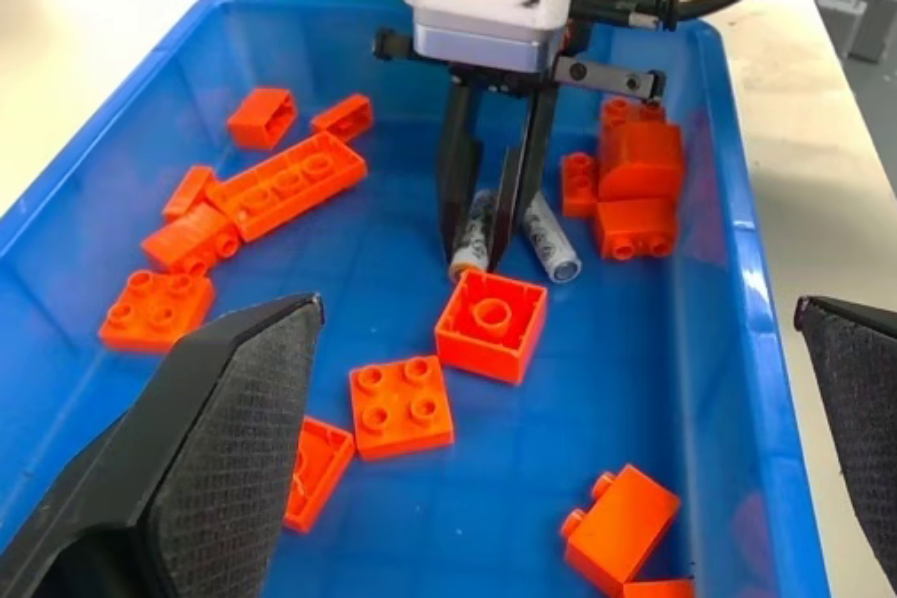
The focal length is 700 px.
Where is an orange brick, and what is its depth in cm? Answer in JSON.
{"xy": [613, 538], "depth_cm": 19.1}
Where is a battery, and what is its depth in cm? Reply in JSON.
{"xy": [546, 236], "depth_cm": 27.3}
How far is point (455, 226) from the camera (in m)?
0.27
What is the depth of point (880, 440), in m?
0.08
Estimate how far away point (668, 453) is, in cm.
22.2
